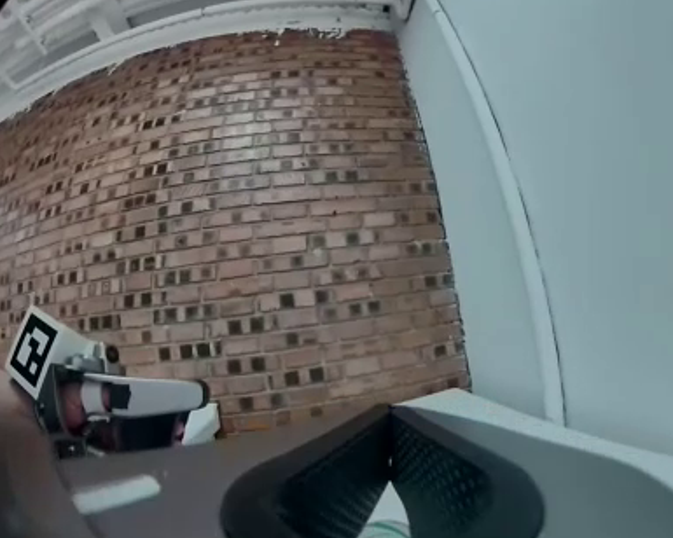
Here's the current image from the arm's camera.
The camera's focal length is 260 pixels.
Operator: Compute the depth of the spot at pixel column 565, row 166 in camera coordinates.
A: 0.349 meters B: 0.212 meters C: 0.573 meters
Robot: A
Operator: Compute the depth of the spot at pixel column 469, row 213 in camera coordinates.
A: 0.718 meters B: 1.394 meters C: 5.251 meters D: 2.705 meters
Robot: A
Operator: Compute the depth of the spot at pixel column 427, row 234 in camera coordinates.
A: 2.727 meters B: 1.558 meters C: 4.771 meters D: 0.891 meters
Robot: D
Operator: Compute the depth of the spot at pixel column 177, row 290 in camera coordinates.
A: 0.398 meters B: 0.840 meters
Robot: B
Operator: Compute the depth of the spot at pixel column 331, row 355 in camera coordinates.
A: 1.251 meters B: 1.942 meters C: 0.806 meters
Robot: C
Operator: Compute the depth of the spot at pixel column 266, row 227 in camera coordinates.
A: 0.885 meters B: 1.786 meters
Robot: A
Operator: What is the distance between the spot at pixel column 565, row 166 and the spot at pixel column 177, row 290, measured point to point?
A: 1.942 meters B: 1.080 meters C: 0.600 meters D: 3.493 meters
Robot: B
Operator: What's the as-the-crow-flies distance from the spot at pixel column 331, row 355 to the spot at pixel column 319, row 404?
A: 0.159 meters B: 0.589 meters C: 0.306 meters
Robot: A
